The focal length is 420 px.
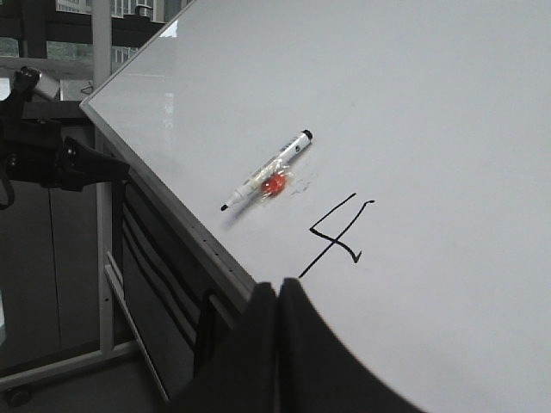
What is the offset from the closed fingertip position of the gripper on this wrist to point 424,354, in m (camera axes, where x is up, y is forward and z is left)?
(-0.075, 0.171, -0.098)

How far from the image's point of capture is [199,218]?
19.60 inches

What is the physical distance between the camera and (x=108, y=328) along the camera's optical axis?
4.179ft

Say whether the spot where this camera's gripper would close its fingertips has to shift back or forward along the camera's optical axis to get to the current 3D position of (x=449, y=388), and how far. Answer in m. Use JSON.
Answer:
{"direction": "forward", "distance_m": 0.153}

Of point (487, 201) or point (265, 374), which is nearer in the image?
point (265, 374)

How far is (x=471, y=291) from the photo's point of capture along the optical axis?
29.8 centimetres

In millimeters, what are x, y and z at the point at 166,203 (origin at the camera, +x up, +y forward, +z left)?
(-7, 542, 144)

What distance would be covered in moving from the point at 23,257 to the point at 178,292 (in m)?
0.668

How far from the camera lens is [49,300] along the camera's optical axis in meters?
1.151

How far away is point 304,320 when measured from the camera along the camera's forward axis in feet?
0.293

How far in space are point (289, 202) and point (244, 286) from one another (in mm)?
98

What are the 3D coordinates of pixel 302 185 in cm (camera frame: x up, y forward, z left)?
(1.3, 44.4, -2.5)

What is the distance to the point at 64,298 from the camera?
3.845 feet

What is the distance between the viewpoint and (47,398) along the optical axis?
4.015 feet

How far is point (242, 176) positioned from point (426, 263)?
9.85 inches

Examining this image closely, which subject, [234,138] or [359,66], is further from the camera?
[234,138]

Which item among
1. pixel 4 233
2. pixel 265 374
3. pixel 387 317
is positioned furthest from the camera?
pixel 4 233

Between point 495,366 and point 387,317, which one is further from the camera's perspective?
point 387,317

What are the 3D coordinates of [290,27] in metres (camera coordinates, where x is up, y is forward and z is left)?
(0.263, 0.656, -0.018)

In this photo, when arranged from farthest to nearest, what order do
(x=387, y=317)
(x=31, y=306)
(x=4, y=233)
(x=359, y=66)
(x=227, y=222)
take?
(x=31, y=306), (x=4, y=233), (x=359, y=66), (x=227, y=222), (x=387, y=317)

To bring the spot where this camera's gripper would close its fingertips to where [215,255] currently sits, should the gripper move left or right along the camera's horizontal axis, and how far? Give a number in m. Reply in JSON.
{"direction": "left", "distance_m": 0.067}

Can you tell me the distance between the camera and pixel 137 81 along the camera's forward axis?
854 millimetres

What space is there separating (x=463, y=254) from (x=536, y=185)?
3.02 inches

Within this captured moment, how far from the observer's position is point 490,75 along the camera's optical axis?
404mm

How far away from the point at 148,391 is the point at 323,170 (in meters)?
1.126

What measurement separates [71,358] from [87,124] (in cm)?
71.9

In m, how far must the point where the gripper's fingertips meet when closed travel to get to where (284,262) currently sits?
0.279
